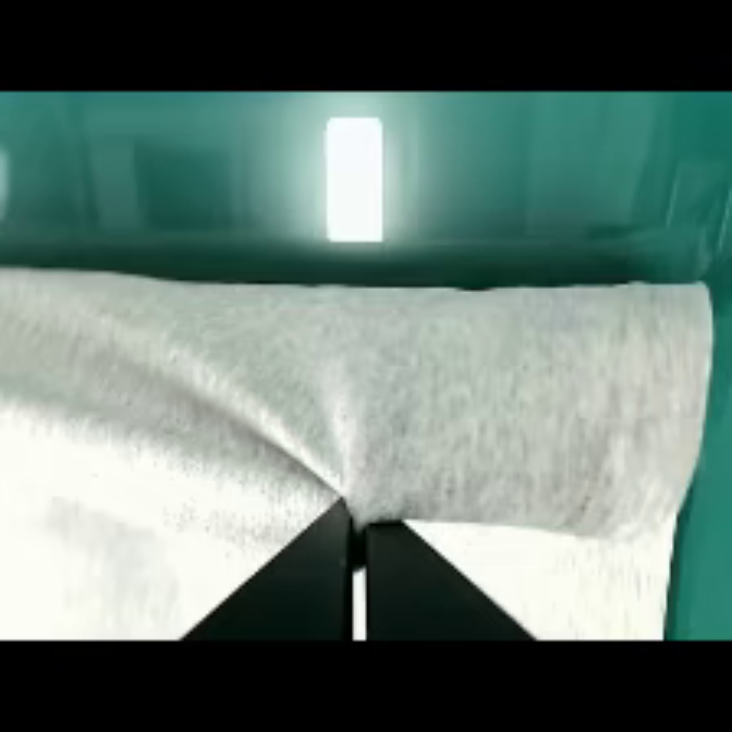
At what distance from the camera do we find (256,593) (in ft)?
0.387

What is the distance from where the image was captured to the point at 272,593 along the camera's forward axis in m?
0.118

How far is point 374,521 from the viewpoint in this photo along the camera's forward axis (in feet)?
0.490

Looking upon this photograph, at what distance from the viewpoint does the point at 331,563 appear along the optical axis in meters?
0.130

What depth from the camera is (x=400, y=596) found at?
116mm

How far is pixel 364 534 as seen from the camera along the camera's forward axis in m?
0.147

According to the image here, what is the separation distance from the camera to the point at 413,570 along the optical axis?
12.5 centimetres

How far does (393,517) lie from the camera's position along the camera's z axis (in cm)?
15.2
